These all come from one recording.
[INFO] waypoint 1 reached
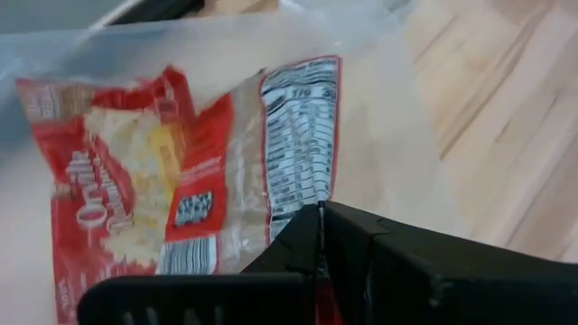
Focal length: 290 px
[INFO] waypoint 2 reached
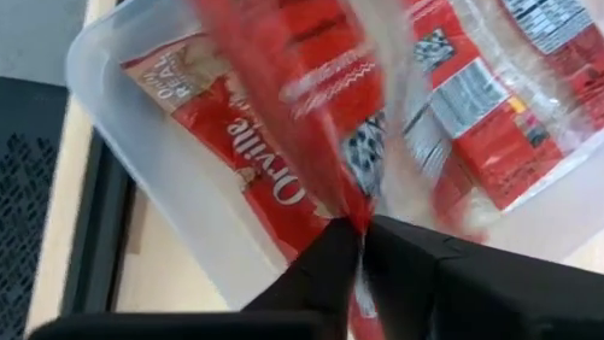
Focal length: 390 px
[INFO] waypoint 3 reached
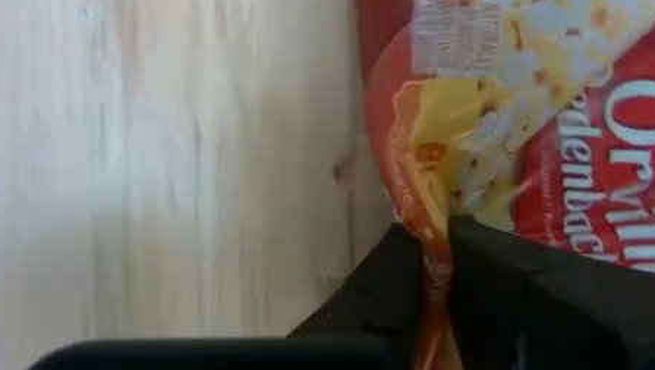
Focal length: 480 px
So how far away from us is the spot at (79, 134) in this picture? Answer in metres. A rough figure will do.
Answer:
0.10
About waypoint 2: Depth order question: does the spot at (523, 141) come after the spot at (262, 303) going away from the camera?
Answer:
yes
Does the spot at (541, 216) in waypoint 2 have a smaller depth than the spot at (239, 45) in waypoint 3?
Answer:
no
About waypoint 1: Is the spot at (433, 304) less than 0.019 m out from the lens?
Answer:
no
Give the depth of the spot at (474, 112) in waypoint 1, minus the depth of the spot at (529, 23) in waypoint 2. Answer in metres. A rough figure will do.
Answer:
0.08
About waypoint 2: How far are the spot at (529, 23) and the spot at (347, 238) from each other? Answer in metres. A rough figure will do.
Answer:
0.18
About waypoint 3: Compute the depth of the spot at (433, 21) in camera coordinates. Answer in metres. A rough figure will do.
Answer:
0.09
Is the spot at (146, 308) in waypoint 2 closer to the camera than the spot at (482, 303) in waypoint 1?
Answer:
no
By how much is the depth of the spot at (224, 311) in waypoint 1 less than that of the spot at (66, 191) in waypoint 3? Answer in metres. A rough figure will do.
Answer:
0.07
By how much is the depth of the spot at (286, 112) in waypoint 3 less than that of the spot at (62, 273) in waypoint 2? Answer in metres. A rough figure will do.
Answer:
0.10
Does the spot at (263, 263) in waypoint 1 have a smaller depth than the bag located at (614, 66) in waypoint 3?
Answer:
yes
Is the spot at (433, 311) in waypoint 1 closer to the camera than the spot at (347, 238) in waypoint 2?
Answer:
yes
